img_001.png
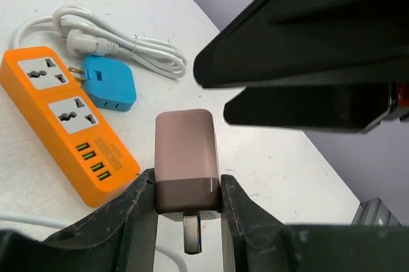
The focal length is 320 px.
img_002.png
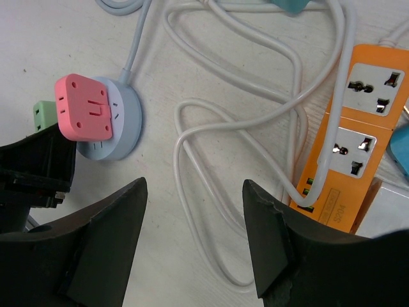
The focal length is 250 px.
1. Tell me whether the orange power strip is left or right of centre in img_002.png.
right
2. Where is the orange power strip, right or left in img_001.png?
left
